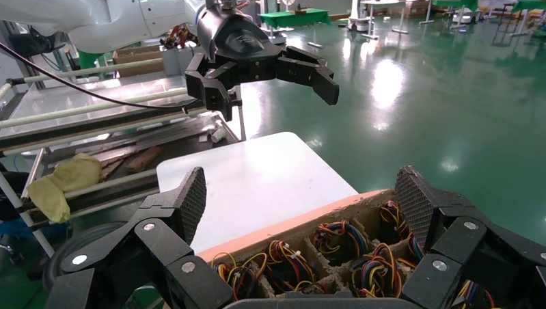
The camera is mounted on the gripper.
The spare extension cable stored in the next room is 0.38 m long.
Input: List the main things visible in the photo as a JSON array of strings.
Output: ["robot arm", "black grippers", "divided cardboard box", "colourful wires", "white board or tabletop", "yellow cloth", "metal rack", "green floor", "tables"]
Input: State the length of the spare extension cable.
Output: The spare extension cable is 0.38 m long.
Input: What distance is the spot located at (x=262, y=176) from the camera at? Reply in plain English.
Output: Its depth is about 968 millimetres.
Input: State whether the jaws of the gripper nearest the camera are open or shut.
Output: The jaws of the nearest gripper are open.
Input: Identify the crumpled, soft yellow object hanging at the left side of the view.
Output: It is a yellow cloth.
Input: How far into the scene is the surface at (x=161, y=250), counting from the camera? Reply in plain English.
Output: It's about 88 millimetres away.
